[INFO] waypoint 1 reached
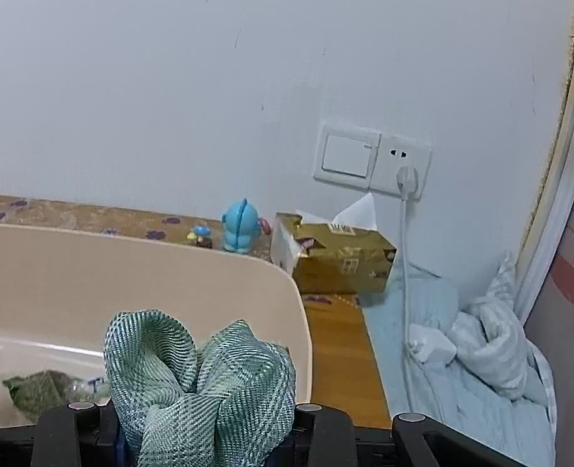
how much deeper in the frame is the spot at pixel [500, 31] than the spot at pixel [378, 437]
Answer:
That's about 20.9 inches.
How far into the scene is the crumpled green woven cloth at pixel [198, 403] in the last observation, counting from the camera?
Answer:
3.7 inches.
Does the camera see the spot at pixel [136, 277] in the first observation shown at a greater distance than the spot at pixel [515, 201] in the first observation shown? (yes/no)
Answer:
No
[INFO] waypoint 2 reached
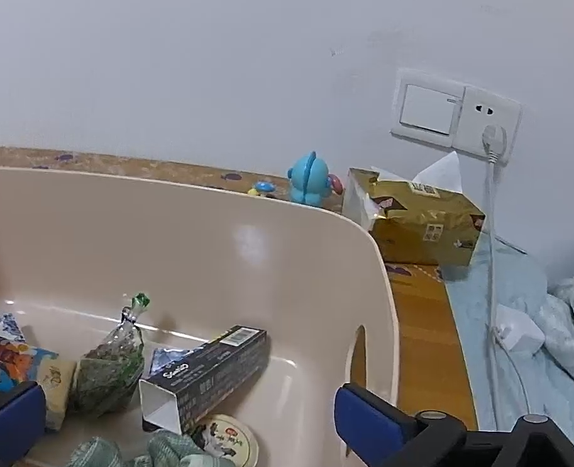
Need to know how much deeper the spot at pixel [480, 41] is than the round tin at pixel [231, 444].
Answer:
Around 11.8 inches deeper.
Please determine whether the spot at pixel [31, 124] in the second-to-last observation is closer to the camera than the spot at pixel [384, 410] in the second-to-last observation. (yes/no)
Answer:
No
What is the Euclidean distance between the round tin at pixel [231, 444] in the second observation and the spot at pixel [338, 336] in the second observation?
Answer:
About 3.6 inches, straight-line.
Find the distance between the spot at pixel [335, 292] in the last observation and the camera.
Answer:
11.3 inches, roughly.
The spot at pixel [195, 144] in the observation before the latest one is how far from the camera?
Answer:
Roughly 26.5 inches.
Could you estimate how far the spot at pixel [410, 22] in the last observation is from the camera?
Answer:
21.2 inches, roughly.
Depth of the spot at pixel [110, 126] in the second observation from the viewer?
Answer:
Somewhere near 25.1 inches.
